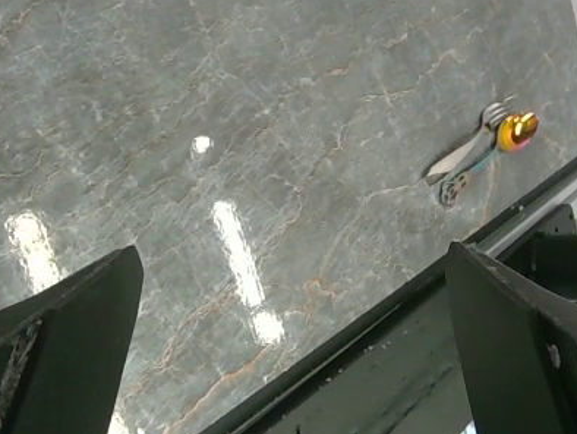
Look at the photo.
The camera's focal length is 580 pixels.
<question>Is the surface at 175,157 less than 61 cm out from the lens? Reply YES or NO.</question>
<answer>YES.</answer>
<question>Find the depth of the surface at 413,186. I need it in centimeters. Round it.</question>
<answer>45 cm.</answer>
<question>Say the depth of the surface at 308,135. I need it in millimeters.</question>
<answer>379 mm.</answer>
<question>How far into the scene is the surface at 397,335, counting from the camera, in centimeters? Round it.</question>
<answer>43 cm.</answer>
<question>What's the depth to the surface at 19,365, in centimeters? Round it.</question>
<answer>9 cm.</answer>
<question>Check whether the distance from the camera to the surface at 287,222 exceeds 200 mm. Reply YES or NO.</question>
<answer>YES.</answer>
